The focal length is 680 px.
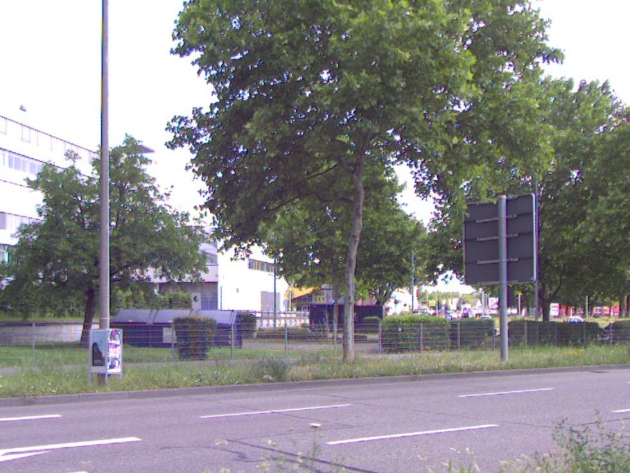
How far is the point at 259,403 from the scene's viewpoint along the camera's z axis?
11.3m

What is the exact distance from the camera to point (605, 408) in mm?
11159

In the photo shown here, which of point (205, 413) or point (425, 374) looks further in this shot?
point (425, 374)

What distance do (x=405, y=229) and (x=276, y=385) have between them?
32.6 metres

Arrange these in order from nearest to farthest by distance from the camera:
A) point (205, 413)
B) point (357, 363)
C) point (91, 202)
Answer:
point (205, 413)
point (357, 363)
point (91, 202)

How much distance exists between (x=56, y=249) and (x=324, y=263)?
79.7 feet

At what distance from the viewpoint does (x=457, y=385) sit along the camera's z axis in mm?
15027

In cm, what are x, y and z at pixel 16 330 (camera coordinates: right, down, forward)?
(-1452, 431, 3121)

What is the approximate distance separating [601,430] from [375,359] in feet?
33.1

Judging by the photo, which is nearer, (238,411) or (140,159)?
(238,411)

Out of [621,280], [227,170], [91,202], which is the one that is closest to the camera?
[227,170]

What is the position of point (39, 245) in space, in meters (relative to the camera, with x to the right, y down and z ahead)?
(-12.05, 0.32, 28.44)

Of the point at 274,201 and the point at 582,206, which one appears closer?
the point at 274,201

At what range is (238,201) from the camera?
21.4 metres

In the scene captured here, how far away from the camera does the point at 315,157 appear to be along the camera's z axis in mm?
18870

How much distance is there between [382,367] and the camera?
682 inches

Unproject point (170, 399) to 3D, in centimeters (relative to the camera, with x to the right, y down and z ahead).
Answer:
(-260, 281, 1193)

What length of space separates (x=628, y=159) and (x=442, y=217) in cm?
993

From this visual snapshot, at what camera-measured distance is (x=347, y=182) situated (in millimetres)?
22025

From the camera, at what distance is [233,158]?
20.2m

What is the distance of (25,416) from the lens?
373 inches

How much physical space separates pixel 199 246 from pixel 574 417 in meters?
21.2

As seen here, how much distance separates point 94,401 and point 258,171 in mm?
10070
